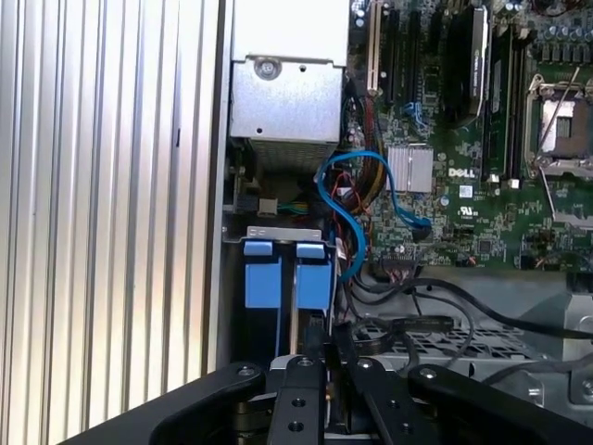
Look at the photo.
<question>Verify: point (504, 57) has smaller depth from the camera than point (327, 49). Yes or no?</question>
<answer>No</answer>
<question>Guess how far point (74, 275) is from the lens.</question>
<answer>Approx. 14.4 inches</answer>
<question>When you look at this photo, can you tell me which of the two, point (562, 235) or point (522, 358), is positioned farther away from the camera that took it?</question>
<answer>Point (562, 235)</answer>
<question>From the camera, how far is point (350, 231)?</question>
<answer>Approx. 11.7 inches</answer>
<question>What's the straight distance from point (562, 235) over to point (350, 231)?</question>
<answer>Approx. 9.2 inches</answer>
